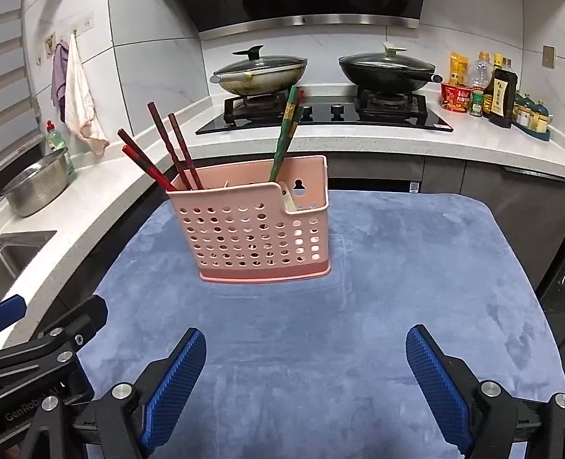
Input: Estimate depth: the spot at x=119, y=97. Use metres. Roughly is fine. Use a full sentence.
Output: From where the picture was taken, the spot at x=119, y=97 is about 0.68 metres away.
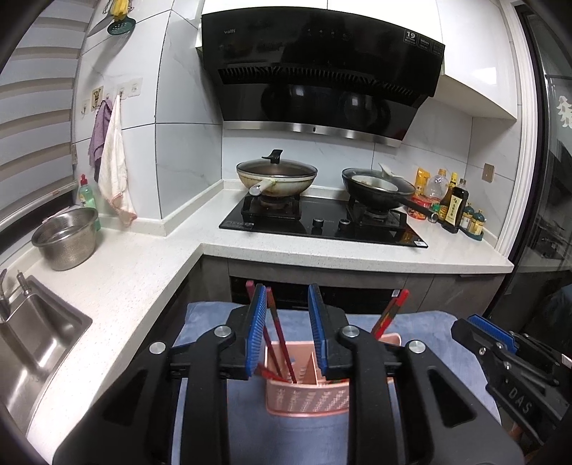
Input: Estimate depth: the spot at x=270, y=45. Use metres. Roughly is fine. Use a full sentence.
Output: From where the picture was taken, the spot at x=270, y=45 is about 0.55 metres away.
